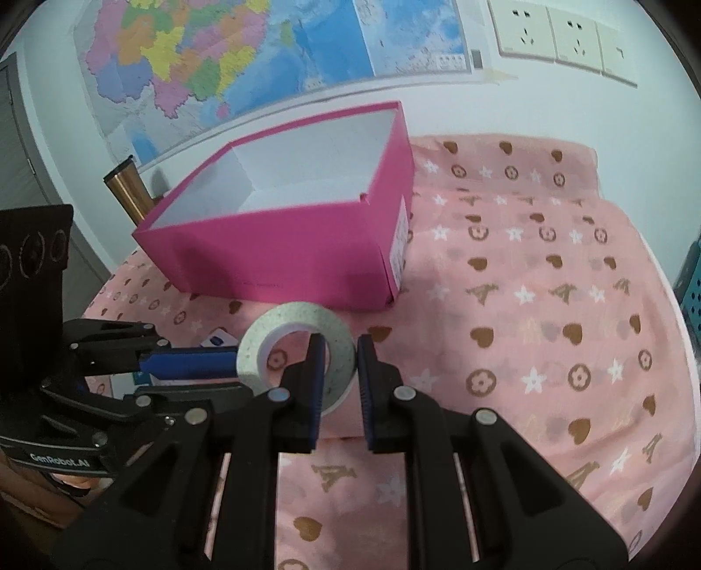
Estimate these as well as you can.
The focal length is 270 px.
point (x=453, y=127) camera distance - 313 millimetres
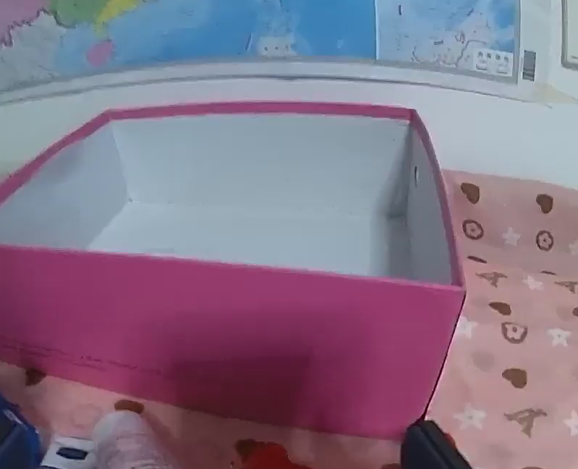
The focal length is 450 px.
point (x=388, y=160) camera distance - 385 millimetres
